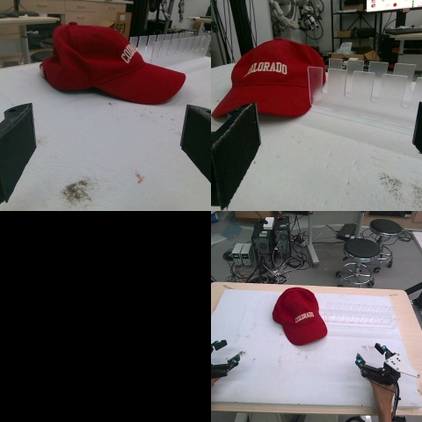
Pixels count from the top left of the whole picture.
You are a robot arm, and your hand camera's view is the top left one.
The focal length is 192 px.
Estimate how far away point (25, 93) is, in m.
0.31
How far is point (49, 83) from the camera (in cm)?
33.5
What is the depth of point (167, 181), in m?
0.17
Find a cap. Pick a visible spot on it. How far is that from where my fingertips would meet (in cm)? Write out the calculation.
Where the fingertips would meet: pixel (106, 118), depth ≈ 11.4 cm
Cap: pixel (110, 66), depth ≈ 30.6 cm
Forward = object depth - fingertip depth = 30.6 - 11.4 = 19.2 cm
Right of the fingertips ≈ 2.3 cm
Down from the fingertips ≈ -7.0 cm
Total distance = sqrt(forward^2 + right^2 + down^2) = sqrt(19.2^2 + 2.3^2 + (-7.0)^2) = 20.6 cm
